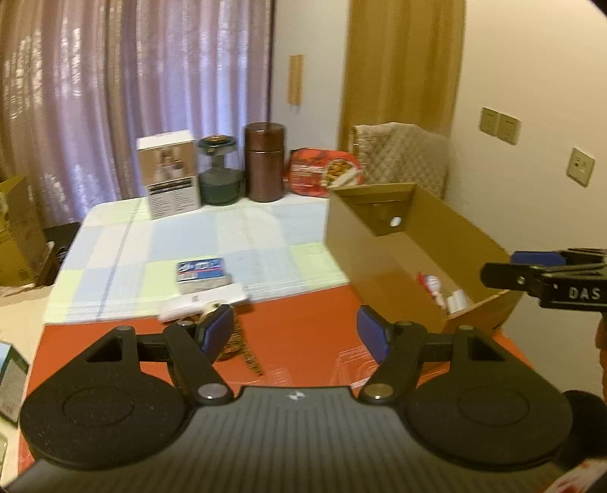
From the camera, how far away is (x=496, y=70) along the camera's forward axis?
658 millimetres

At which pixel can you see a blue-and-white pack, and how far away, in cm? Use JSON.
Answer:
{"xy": [203, 270], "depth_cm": 43.4}

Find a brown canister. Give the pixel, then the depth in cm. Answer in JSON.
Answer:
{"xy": [264, 161], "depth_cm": 67.6}

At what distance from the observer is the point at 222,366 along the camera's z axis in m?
0.34

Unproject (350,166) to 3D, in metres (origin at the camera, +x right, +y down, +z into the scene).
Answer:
(0.141, -0.199, 0.727)

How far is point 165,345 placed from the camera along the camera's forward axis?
0.287 feet

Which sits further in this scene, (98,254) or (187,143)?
(187,143)

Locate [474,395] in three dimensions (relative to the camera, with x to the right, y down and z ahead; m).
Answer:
(0.043, 0.037, 0.051)

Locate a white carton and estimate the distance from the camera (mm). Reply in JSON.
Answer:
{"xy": [169, 172], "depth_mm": 590}

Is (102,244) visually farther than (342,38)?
No

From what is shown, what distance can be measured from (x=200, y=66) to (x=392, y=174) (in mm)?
1100

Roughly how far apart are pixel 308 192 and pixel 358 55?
1.447ft

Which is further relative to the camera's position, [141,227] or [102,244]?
[141,227]

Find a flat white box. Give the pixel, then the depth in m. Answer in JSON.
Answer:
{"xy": [201, 302], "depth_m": 0.402}

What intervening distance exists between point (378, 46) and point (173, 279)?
827 millimetres

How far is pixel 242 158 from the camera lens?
0.71 m

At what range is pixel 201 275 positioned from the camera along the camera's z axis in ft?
1.40

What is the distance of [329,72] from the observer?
2.584ft

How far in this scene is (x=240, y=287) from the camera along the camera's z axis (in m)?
0.43

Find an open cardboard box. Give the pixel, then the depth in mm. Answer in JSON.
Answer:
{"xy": [383, 261], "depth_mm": 372}

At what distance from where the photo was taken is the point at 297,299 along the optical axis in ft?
1.51

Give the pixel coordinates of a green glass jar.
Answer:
(220, 170)

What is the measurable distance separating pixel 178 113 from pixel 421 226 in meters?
1.31
